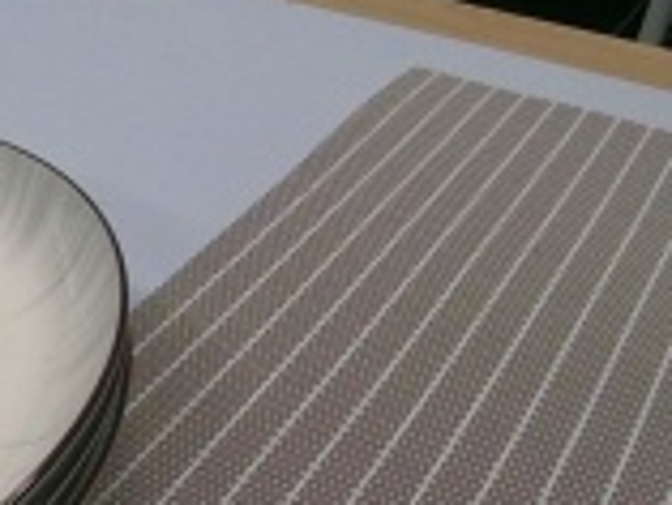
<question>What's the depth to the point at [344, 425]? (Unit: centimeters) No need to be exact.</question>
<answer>It's roughly 24cm from the lens.</answer>
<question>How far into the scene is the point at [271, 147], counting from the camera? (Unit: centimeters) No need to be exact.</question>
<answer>It's about 36cm away.</answer>
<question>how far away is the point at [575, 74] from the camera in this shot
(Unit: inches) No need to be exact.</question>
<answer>That's 17in.</answer>
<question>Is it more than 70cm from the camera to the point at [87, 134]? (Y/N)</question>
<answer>N</answer>
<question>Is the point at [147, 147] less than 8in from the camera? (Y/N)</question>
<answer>N</answer>
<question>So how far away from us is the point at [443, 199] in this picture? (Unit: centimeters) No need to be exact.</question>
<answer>Its depth is about 33cm.</answer>
